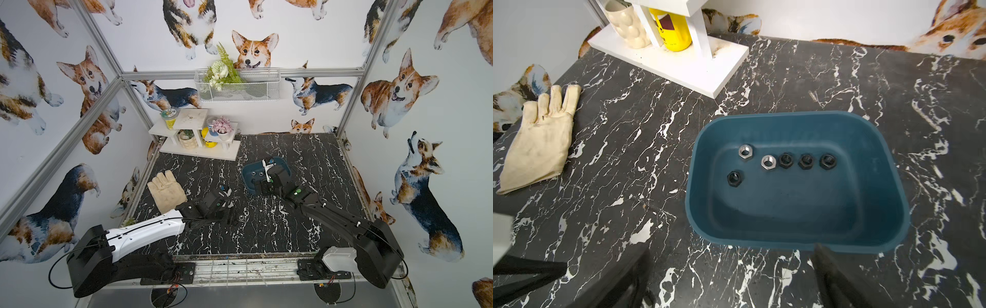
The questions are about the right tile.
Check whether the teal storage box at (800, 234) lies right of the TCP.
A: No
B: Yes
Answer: B
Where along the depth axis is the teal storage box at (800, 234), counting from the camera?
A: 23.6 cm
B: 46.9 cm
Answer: A
